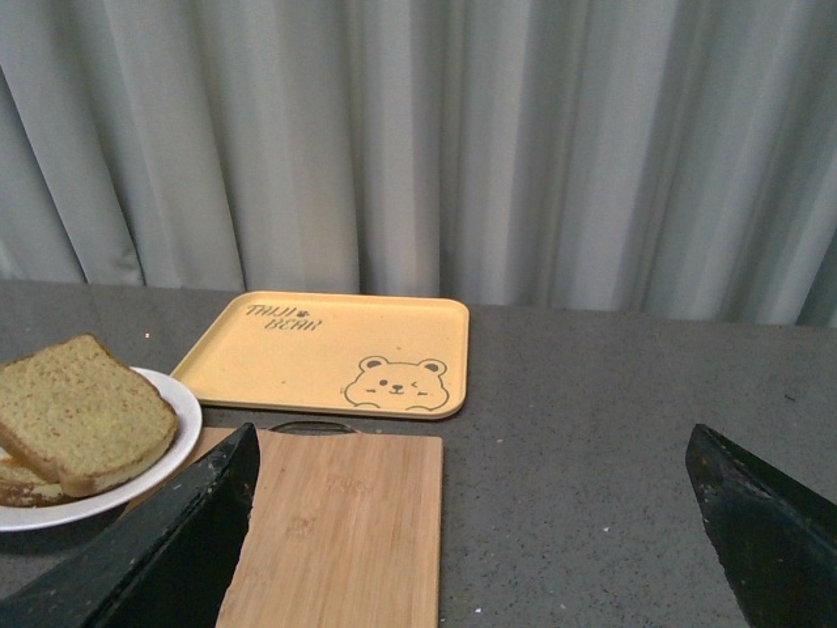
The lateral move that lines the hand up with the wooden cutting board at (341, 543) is six centimetres to the left.
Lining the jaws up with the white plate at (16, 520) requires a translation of twenty-nine centimetres to the left and twenty-four centimetres down.
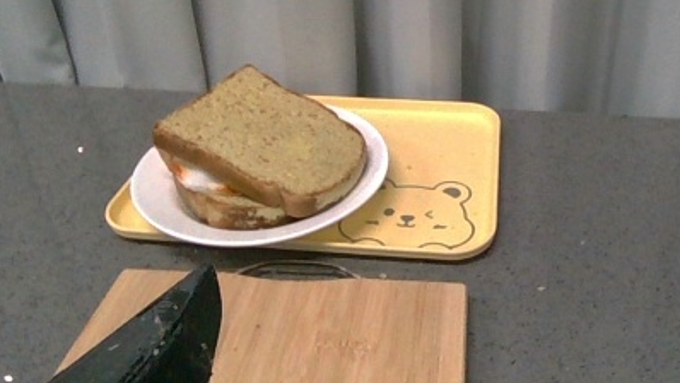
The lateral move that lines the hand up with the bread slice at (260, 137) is fourteen centimetres to the left.
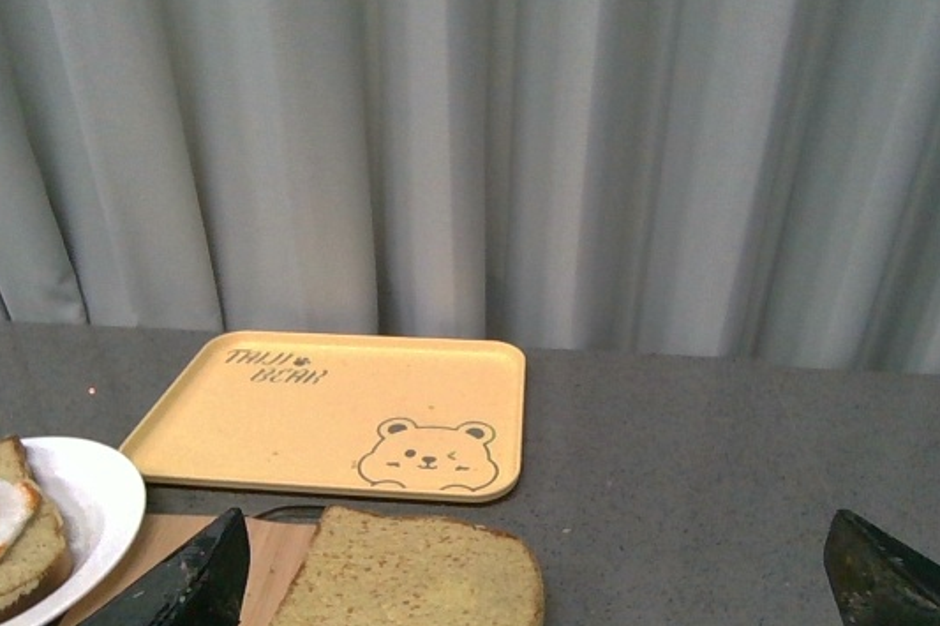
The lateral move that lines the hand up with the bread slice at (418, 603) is three centimetres to the left.
